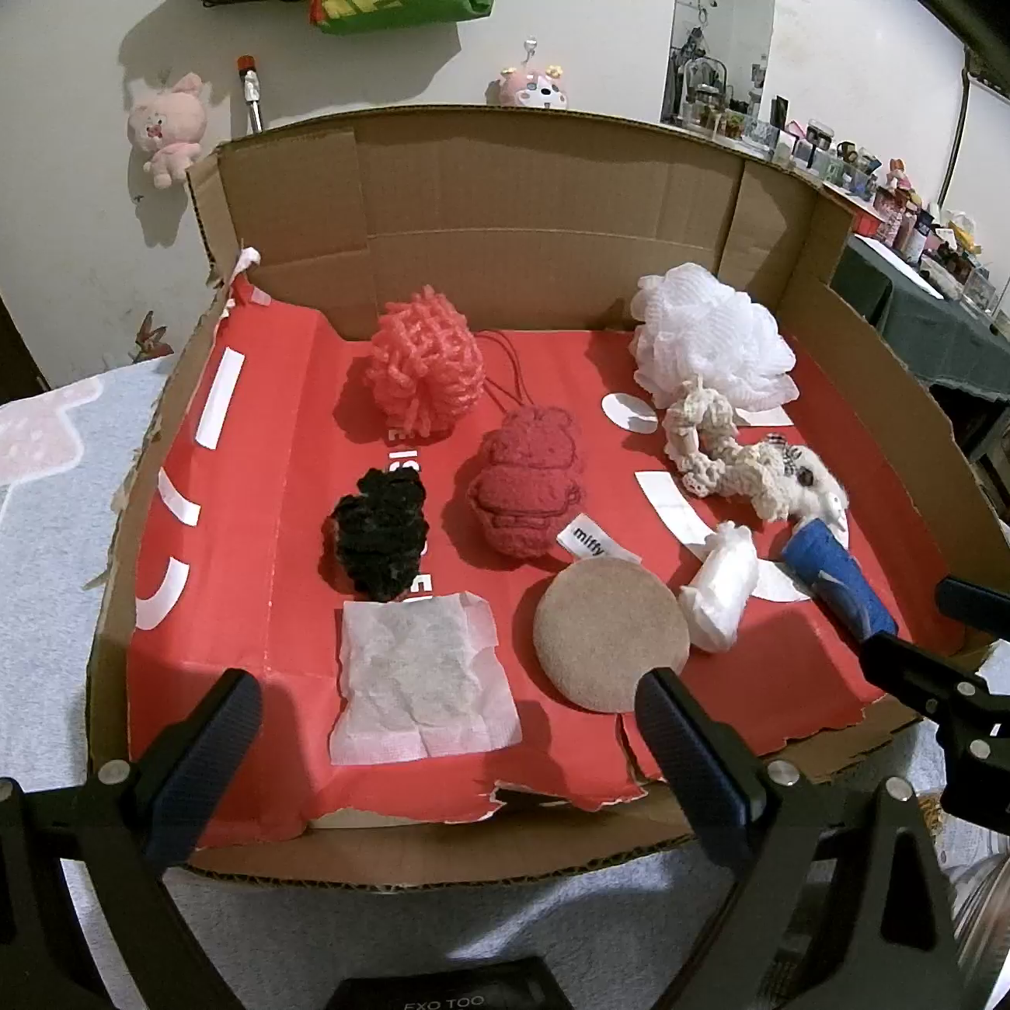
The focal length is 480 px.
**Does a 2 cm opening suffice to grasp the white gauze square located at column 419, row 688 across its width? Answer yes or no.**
No.

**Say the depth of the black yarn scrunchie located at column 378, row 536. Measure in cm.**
15.3 cm.

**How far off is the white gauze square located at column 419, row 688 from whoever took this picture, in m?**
0.143 m.

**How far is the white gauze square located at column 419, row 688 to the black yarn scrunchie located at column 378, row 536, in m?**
0.050 m.

